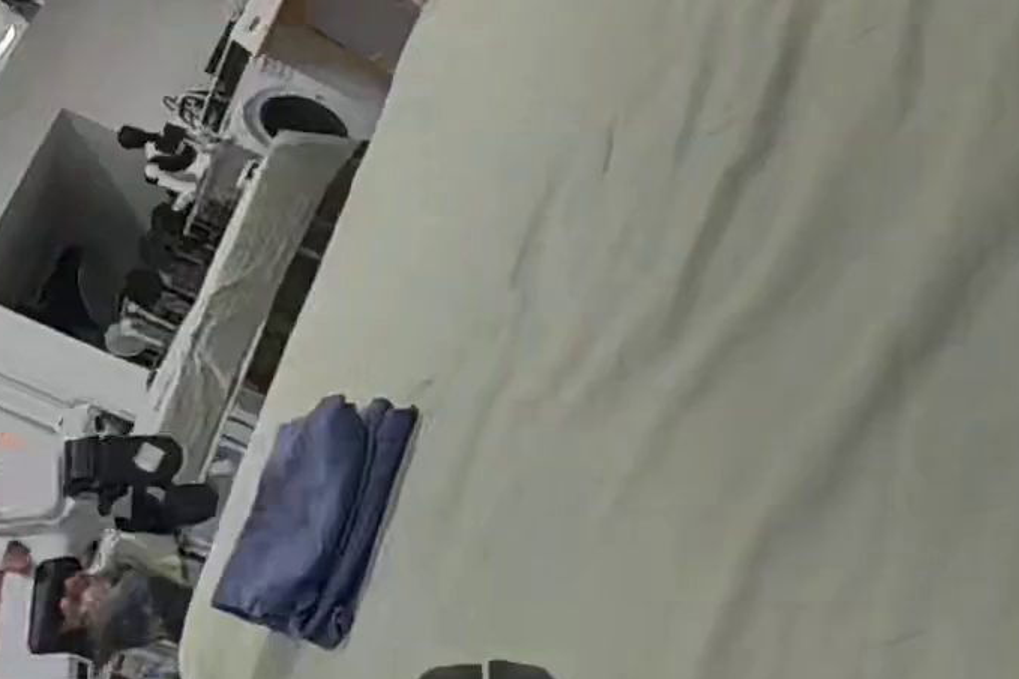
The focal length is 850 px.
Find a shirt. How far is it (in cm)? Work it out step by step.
Pixel: (314, 519)
Edge pixels: (272, 631), (349, 401)
Size in pixels = sqrt((349 - 272)**2 + (631 - 401)**2) = 243 px
Real size ~ 16.2 cm
Depth = focal length * real size / size in pixels = 850 * 16.2 / 243 = 56.7 cm
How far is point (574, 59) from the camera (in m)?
0.582
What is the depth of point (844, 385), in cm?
22.6
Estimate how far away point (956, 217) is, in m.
0.210
